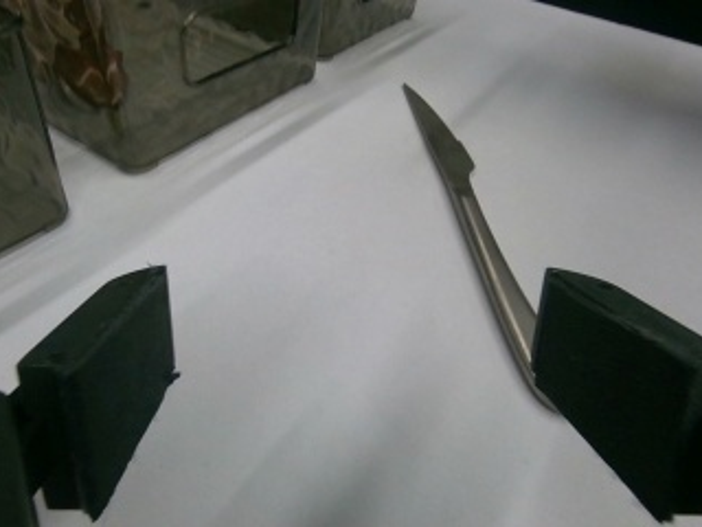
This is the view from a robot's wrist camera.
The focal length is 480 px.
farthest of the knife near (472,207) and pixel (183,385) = the knife near (472,207)
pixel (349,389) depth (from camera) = 6.0 inches
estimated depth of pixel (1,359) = 5.4 inches
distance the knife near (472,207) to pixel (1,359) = 7.7 inches
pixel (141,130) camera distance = 7.7 inches
